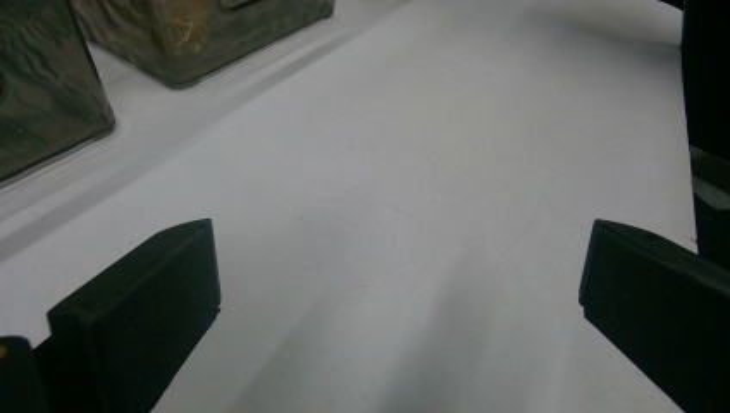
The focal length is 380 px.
How far does the camera sit from the spot at pixel (420,319)? Roughly is fine. Reply in plain English.
The camera is 5 inches from the spot at pixel (420,319).

Going by depth from the camera, is the spot at pixel (37,226) the nearer one relative to the spot at pixel (412,150)? Write 1 for yes and 0 for no.
1

Straight-line distance, the spot at pixel (186,33) to the spot at pixel (420,319)? Roughly is fine. Reply in plain English.
That's roughly 7 inches.

how far away is the spot at pixel (668,228) from the camera in this shot
Roughly is fine. Reply in plain English.
7 inches from the camera.

In three-dimensional space, how far apart are the spot at pixel (37,226) and the spot at pixel (267,45)? Roughly is fine. Reply in plain English.
About 6 inches apart.

